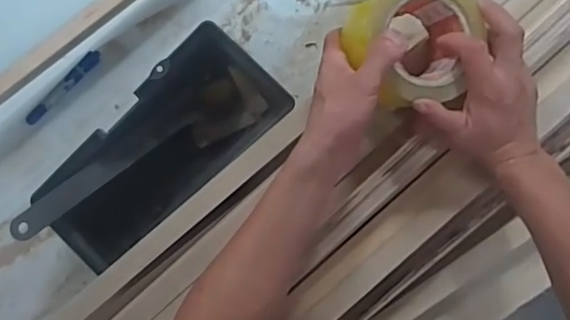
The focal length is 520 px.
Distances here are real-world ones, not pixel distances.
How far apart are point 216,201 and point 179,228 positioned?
50mm

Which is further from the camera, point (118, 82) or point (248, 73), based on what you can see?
point (118, 82)

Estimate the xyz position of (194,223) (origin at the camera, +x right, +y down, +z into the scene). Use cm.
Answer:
(-9.9, 6.8, 55.4)

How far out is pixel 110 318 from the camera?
0.54 metres

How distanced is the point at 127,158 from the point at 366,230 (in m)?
0.28

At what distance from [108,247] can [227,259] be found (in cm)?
21.6

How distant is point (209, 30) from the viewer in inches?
22.76

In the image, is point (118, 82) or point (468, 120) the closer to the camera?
point (468, 120)

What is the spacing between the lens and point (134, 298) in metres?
0.54

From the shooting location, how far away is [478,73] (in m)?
0.50

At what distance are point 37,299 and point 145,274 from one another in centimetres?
24.0

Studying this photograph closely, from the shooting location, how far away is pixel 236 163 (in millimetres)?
556

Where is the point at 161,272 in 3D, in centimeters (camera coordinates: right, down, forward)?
(-13.4, 12.0, 54.7)

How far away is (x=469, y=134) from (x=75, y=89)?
478 millimetres

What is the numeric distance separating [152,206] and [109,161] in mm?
89

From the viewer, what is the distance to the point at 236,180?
1.829ft

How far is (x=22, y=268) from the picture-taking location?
2.184ft

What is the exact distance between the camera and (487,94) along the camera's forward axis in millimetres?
504

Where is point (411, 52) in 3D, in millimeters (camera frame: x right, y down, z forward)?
(124, -112, 567)

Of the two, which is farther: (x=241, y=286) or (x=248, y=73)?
(x=248, y=73)

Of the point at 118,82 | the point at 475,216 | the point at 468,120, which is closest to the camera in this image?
the point at 468,120

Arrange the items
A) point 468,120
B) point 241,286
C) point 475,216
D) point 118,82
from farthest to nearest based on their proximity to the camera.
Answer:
point 118,82, point 475,216, point 468,120, point 241,286

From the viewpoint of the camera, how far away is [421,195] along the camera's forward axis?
562 mm
